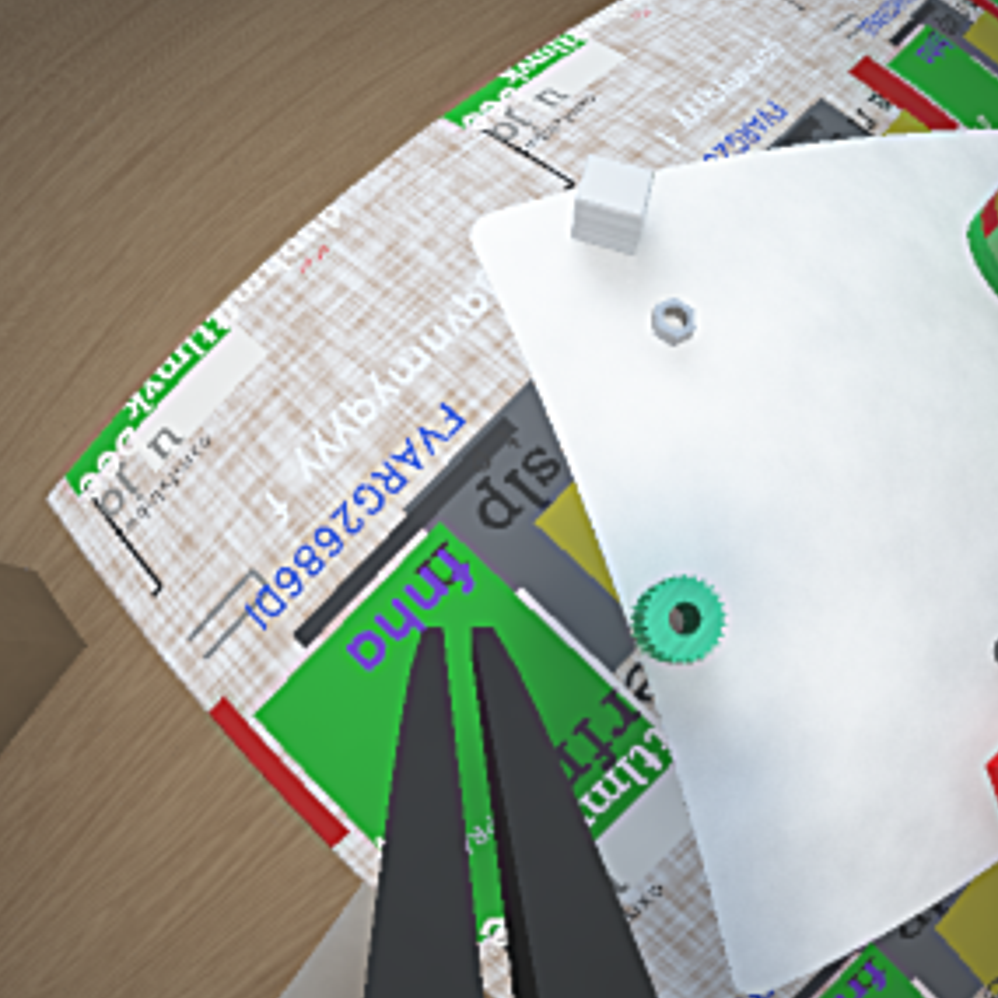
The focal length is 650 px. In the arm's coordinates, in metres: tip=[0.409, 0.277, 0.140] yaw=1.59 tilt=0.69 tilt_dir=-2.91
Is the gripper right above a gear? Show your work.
Gear: pixel (698, 618)
Where the gripper would land if lowered straight down: (483, 645)
Error right in the image ≈ 0.071 m
Error up in the image ≈ 0.007 m
Image right, in the arm's axes = (cos(yaw), sin(yaw)) = (cos(1.59), sin(1.59)) = (-0.019, 1.000)
Image up, in the arm's axes = (-sin(yaw), cos(yaw)) = (-1.000, -0.019)
Move = error right × image right + error up × image up = 0.071 × (-0.019, 1.000) + 0.007 × (-1.000, -0.019) = (-0.008, 0.071) m
Target = tip + move = (0.409, 0.277) + (-0.008, 0.071) = (0.401, 0.348) m
Distance to move = √((-0.008)² + 0.071²) = 0.071 m
Lined up (within 0.02 m)? 0.071 ≥ 0.02, so no
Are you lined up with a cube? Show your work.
Cube: pixel (611, 204)
Where the gripper would land if lowered straight down: (483, 645)
Error right in the image ≈ 0.057 m
Error up in the image ≈ 0.161 m
Image right, in the arm's axes = (cos(yaw), sin(yaw)) = (cos(1.59), sin(1.59)) = (-0.019, 1.000)
Image up, in the arm's axes = (-sin(yaw), cos(yaw)) = (-1.000, -0.019)
Move = error right × image right + error up × image up = 0.057 × (-0.019, 1.000) + 0.161 × (-1.000, -0.019) = (-0.162, 0.054) m
Target = tip + move = (0.409, 0.277) + (-0.162, 0.054) = (0.247, 0.331) m
Distance to move = √((-0.162)² + 0.054²) = 0.171 m
Lined up (within 0.02 m)? 0.171 ≥ 0.02, so no
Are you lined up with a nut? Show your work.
Nut: pixel (677, 313)
Where the gripper would land if lowered straight down: (483, 645)
Error right in the image ≈ 0.081 m
Error up in the image ≈ 0.125 m
Image right, in the arm's axes = (cos(yaw), sin(yaw)) = (cos(1.59), sin(1.59)) = (-0.019, 1.000)
Image up, in the arm's axes = (-sin(yaw), cos(yaw)) = (-1.000, -0.019)
Move = error right × image right + error up × image up = 0.081 × (-0.019, 1.000) + 0.125 × (-1.000, -0.019) = (-0.127, 0.079) m
Target = tip + move = (0.409, 0.277) + (-0.127, 0.079) = (0.282, 0.356) m
Distance to move = √((-0.127)² + 0.079²) = 0.150 m
Lined up (within 0.02 m)? 0.150 ≥ 0.02, so no
